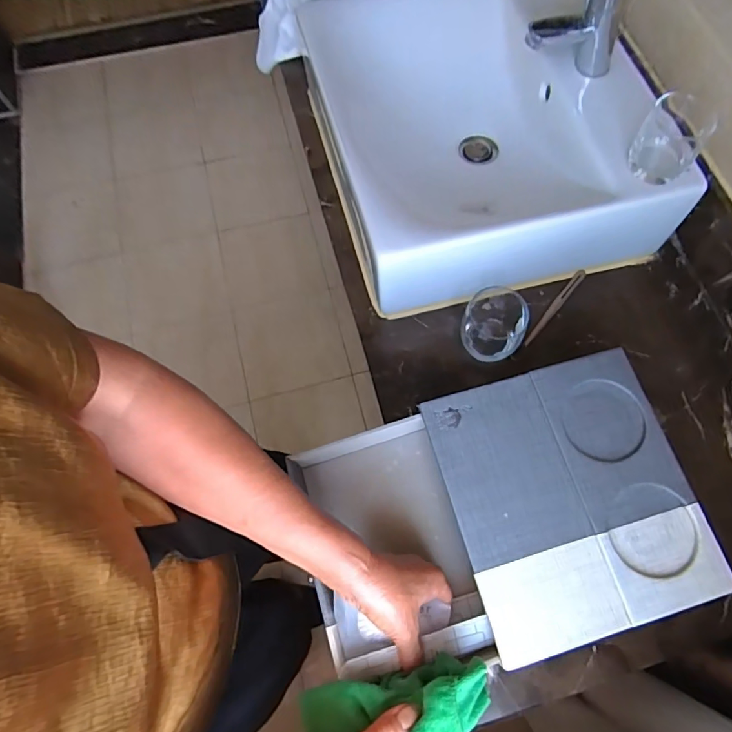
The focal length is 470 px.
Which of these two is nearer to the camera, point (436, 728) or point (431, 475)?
point (436, 728)

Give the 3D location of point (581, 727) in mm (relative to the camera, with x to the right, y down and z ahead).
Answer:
(323, 541, 640)

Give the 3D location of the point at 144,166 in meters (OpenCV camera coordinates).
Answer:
(-0.712, -0.646, 1.665)

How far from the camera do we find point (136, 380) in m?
0.326

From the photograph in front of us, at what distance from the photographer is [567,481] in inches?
16.92

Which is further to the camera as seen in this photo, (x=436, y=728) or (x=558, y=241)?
(x=558, y=241)

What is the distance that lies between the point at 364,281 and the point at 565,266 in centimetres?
28.6

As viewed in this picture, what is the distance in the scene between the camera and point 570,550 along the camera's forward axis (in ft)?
1.333

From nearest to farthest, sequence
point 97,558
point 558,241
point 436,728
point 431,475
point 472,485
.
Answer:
point 97,558 < point 436,728 < point 472,485 < point 431,475 < point 558,241

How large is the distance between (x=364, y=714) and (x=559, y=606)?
187 mm

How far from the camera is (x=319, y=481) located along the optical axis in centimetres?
50.8

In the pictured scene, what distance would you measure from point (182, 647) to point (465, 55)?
828 millimetres

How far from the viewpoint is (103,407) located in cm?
31.5

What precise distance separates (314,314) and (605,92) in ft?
3.023

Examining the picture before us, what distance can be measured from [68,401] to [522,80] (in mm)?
720

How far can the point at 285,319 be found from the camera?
1430 mm

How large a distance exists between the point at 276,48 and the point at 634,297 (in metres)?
0.730

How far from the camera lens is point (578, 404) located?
459mm

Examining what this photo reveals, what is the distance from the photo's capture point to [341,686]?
36.8 centimetres

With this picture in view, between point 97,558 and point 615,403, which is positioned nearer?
point 97,558

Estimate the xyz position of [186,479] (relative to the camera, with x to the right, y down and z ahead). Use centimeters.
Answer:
(-12.5, 8.1, 34.0)

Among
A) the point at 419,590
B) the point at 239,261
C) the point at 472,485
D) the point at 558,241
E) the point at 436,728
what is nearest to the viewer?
the point at 436,728

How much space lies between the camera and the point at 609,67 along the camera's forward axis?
2.181 feet
